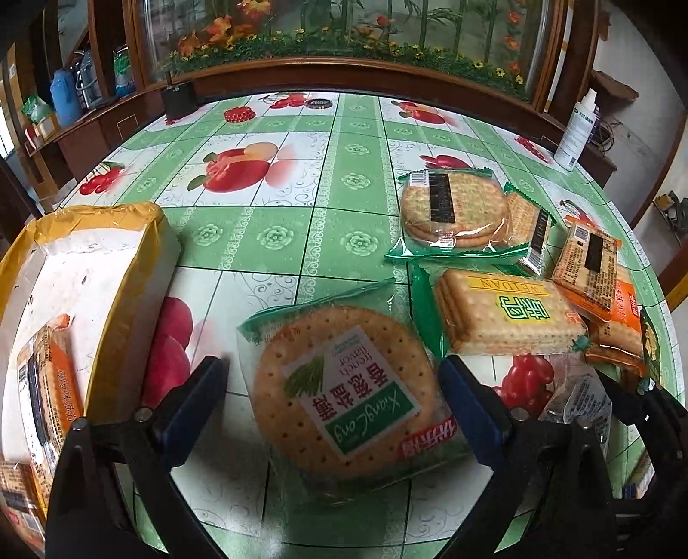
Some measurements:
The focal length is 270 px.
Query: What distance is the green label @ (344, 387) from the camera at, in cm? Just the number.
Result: 9.4
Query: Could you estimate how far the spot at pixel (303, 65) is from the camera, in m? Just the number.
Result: 0.747
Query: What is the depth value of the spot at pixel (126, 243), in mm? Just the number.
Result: 139
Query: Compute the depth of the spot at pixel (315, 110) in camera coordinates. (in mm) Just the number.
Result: 298
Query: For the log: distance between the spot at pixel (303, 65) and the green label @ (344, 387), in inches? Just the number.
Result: 42.6
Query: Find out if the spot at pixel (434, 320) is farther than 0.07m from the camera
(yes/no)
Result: yes
